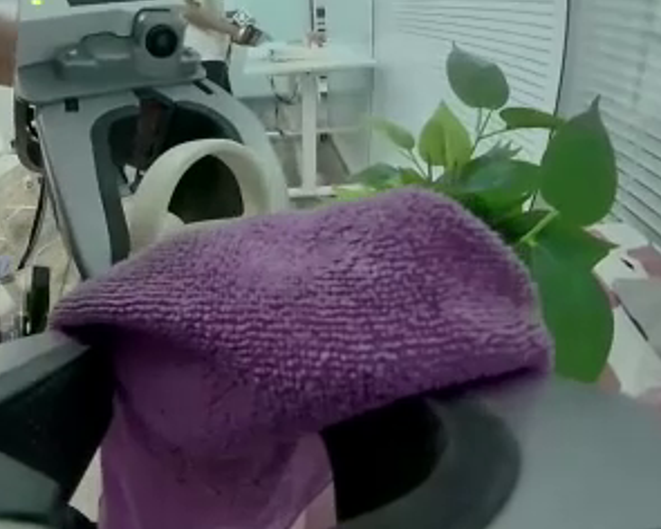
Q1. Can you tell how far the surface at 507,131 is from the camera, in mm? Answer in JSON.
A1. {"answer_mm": 235}

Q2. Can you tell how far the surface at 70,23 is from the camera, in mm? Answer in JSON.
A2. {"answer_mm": 91}

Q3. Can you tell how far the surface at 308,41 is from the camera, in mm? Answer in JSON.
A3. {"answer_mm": 1803}

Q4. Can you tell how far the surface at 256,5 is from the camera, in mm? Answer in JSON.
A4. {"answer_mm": 2518}

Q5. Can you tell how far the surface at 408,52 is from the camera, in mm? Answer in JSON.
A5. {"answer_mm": 1073}

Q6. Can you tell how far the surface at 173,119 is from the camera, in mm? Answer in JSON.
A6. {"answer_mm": 147}

